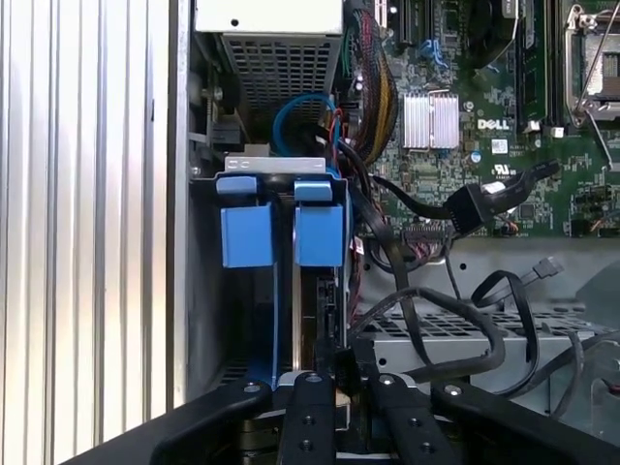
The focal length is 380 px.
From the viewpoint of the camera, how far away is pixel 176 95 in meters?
0.156

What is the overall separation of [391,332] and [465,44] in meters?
0.241

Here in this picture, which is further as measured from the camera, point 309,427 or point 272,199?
point 272,199

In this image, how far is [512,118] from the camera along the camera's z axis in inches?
12.23

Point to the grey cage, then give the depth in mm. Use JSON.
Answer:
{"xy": [205, 292], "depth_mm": 200}

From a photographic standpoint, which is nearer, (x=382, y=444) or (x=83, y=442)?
(x=382, y=444)

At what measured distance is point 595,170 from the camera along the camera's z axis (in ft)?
1.029

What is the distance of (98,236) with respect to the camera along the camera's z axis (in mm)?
322

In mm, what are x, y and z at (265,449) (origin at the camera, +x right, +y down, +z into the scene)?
(-12, 57, 102)

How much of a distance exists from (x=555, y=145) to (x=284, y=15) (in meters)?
0.262

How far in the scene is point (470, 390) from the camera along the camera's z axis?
10.5 centimetres

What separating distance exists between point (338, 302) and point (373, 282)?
0.493 ft

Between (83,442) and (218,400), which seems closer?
(218,400)

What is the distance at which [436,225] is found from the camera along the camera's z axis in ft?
1.005

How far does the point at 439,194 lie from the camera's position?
30.7 cm

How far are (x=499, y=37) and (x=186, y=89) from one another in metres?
0.209

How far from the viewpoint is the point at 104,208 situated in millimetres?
323

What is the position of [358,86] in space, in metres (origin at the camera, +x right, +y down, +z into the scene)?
(0.037, -0.116, 0.294)

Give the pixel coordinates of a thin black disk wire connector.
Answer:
(326, 334)
